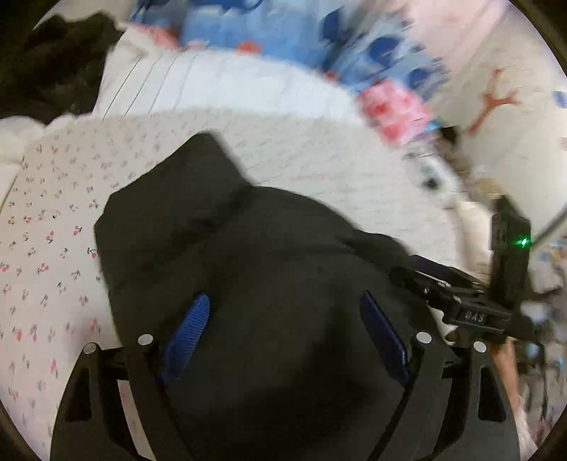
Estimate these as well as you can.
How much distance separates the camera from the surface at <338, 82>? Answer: 75.3cm.
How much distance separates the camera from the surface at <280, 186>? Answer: 34.0cm.
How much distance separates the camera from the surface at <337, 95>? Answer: 66.3cm.
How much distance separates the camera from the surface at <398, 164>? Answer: 60.3cm.
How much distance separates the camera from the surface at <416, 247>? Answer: 38.6cm.
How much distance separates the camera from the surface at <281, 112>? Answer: 49.2cm.
